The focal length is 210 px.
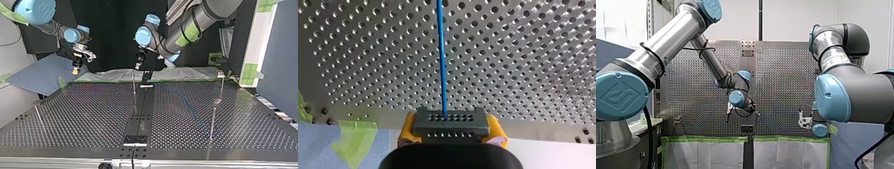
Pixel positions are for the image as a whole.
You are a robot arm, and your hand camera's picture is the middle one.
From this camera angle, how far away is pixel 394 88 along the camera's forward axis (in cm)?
34.7

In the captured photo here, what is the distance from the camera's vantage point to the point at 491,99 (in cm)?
36.5

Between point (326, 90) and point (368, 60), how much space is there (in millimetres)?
104

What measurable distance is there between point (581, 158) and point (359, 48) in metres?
0.599

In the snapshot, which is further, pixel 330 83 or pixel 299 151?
pixel 299 151

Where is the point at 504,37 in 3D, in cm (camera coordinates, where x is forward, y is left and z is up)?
(28.2, -7.5, 7.0)

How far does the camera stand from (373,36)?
0.282 m

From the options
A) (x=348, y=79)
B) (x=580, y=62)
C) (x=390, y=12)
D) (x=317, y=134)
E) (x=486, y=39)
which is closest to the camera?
(x=390, y=12)

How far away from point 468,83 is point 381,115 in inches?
6.94

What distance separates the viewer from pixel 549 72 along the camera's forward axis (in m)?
0.322

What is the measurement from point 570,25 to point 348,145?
1.376ft

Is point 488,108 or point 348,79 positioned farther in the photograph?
point 488,108

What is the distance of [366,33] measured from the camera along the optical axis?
0.913 feet

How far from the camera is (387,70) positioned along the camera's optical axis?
1.055 ft

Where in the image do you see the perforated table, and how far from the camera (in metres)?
(526,70), 0.321 metres

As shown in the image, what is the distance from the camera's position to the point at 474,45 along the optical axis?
0.292 m

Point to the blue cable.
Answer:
[442,63]

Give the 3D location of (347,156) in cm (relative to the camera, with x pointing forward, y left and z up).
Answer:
(38.6, 18.2, -11.9)

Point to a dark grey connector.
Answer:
(451, 123)

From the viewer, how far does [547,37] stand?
0.926 feet
